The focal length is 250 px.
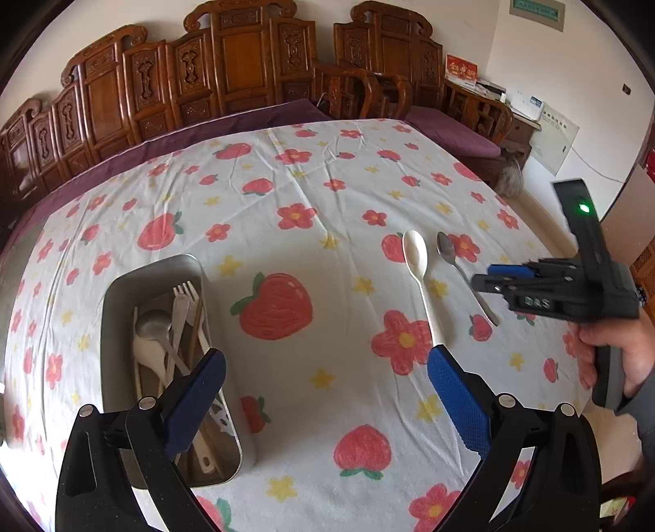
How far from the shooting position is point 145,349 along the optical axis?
0.190 metres

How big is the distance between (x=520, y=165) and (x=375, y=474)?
193.1 cm

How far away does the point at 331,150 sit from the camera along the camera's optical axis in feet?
1.515

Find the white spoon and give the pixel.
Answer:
(416, 262)

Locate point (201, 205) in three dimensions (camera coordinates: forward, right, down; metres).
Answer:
(0.347, -0.197, -0.115)

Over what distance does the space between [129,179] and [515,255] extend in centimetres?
78.5

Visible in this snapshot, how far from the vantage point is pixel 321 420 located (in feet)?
0.633

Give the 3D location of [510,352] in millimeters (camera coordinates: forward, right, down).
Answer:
(232, 218, 88)

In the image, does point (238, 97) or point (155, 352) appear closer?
point (155, 352)

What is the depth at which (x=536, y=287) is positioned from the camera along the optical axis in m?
0.150

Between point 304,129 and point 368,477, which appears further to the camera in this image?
point 304,129

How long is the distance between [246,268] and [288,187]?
0.539 feet

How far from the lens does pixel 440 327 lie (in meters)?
0.250

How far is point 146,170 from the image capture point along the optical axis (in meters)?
0.424

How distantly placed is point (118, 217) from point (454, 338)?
1.821ft

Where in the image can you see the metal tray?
(107, 311)

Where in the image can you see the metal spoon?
(446, 250)

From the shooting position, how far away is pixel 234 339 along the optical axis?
0.232 meters

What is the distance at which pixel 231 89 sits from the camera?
2.771 feet

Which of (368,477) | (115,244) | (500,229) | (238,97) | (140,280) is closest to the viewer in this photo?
(368,477)
